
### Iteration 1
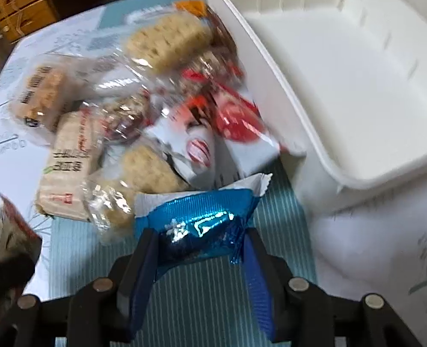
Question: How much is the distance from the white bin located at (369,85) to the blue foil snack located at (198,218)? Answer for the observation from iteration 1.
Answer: That's roughly 27.9 cm.


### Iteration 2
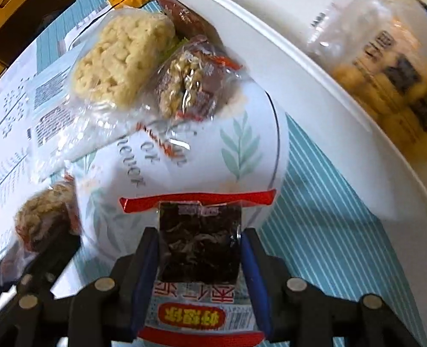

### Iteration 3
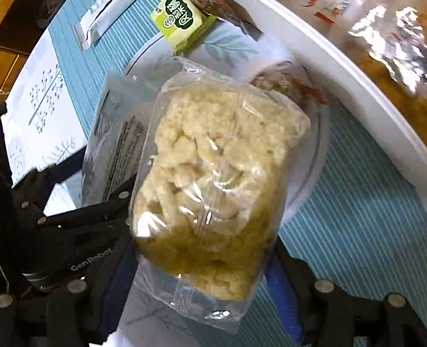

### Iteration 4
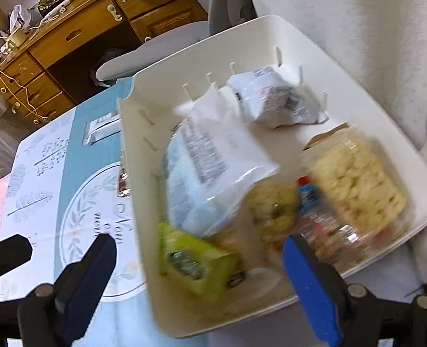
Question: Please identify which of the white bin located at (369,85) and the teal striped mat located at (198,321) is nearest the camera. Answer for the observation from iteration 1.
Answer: The teal striped mat sits closer.

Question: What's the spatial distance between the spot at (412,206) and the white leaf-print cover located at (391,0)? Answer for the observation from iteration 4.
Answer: Roughly 17.4 cm in a straight line.

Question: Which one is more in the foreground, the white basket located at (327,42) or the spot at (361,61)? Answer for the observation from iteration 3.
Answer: That's the white basket located at (327,42).

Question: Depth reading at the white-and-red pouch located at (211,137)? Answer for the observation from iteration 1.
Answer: The depth is 16.2 cm.

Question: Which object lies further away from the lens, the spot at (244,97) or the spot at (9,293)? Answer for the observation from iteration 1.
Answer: The spot at (244,97) is deeper.

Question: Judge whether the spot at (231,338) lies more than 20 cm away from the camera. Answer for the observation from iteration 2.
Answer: no

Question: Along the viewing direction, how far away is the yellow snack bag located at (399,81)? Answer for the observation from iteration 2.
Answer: Around 10.0 cm.

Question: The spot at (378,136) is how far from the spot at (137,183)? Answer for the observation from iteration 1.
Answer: My estimate is 24.1 cm.

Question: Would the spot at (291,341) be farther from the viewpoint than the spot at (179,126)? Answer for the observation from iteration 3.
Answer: yes

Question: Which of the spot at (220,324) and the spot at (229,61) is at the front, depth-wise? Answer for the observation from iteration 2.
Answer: The spot at (220,324) is the nearer one.

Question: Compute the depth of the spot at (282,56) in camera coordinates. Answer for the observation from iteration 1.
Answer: 29.2 cm from the camera.

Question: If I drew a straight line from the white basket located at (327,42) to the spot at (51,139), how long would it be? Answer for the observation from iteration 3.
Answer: About 33.4 cm apart.

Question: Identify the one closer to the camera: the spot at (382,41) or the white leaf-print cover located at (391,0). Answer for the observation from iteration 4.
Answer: It's the white leaf-print cover located at (391,0).

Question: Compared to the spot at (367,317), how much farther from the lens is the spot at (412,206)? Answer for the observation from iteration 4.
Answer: 12.3 cm more distance.

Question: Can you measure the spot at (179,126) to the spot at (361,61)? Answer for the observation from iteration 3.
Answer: About 11.0 cm.

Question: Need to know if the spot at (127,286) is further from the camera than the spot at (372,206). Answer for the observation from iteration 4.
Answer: yes

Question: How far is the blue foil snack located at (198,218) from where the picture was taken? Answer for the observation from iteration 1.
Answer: 11.2 cm or so.

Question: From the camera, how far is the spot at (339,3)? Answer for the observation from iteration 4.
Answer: The depth is 18.4 cm.

